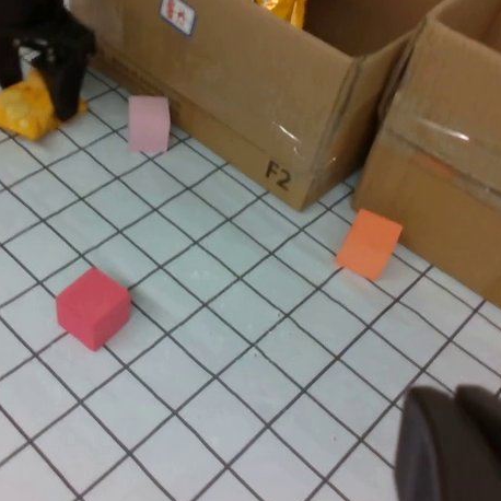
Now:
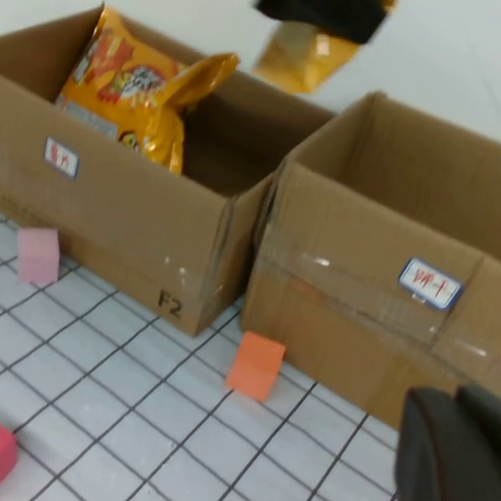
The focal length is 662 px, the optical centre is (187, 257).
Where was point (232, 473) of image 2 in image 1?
[339, 345]
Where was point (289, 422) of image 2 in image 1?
[400, 302]
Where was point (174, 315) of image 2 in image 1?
[281, 188]
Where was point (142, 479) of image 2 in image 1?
[249, 343]
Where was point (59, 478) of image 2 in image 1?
[169, 335]
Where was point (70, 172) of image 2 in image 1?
[186, 29]
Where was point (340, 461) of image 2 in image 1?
[452, 342]
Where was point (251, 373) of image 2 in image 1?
[363, 250]
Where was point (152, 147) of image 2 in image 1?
[272, 5]
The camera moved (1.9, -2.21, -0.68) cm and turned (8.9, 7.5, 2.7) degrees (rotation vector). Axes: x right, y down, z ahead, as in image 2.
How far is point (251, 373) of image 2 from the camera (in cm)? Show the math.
In image 1: (363, 250)
Lens distortion: small
Without the rotation = (363, 250) rotated by (-8.9, -7.5, -2.7) degrees = (276, 346)
Shift in y = 346 - 373 = -27 px
Pixels from centre = 346 - 257 = 89 px
Depth = (focal length * move down - pixels from centre * move ahead) / shift = (662 * (-2.21) - 89 * (-0.68)) / (-27) = (-1463.02 - (-60.52)) / (-27) = -1402.5 / (-27) = 51.9 cm
